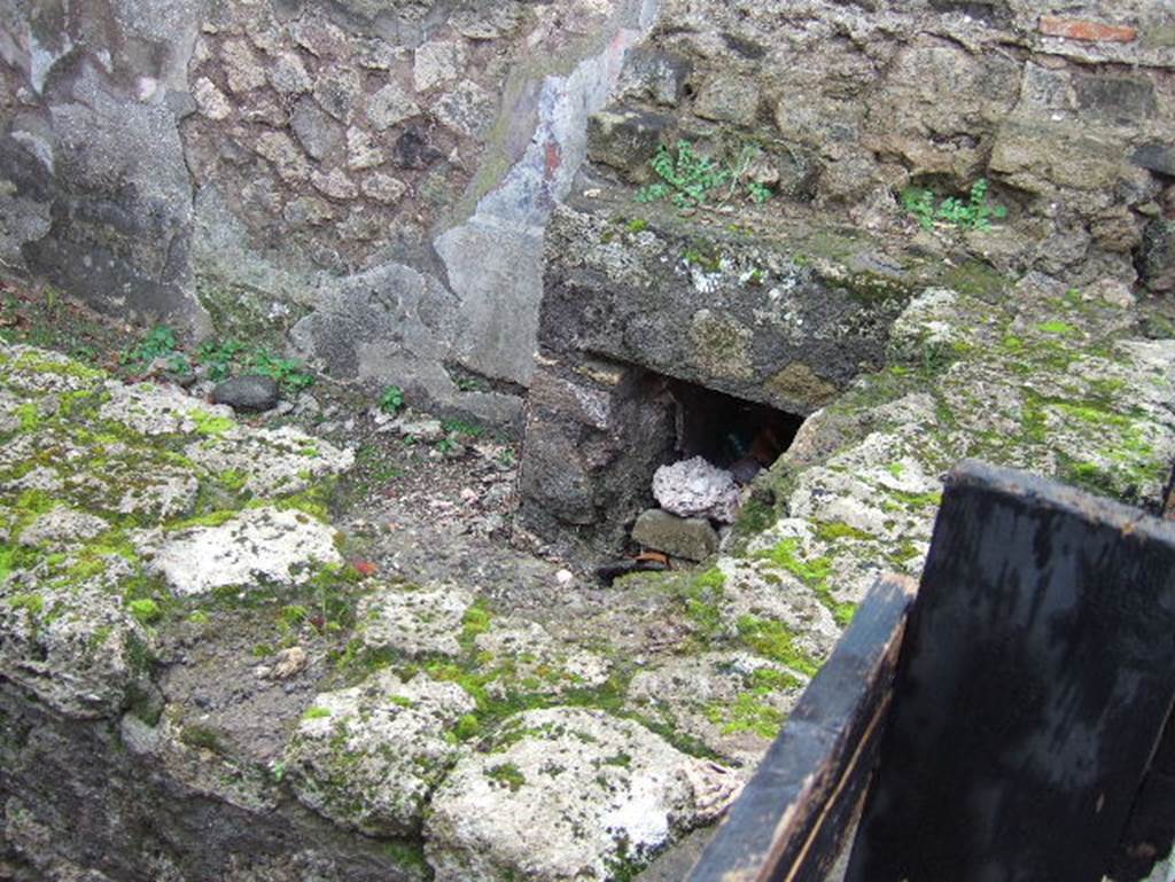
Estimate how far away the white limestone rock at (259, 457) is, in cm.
234.0
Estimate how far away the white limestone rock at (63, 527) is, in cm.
206.8
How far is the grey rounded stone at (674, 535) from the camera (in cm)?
358.0
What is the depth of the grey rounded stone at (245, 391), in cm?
433.2
